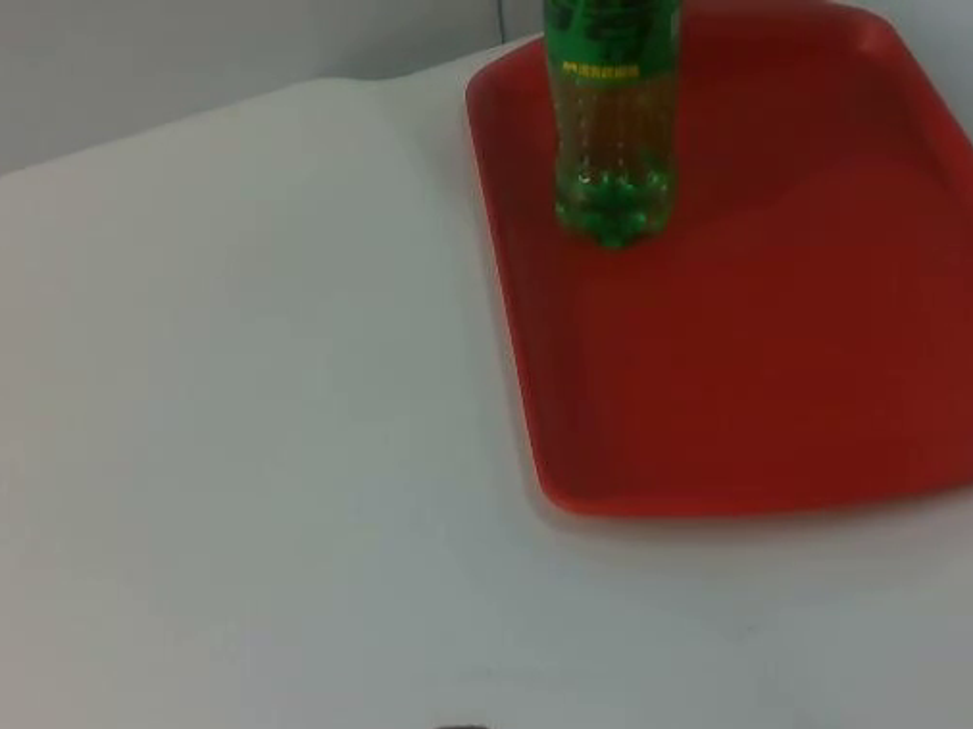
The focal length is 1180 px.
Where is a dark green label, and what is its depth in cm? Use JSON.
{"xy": [608, 43], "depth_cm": 52.0}
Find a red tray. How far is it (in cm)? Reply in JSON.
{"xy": [848, 327], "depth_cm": 56.1}
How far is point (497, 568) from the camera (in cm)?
48.8
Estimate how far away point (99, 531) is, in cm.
51.7
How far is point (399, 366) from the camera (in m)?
0.570
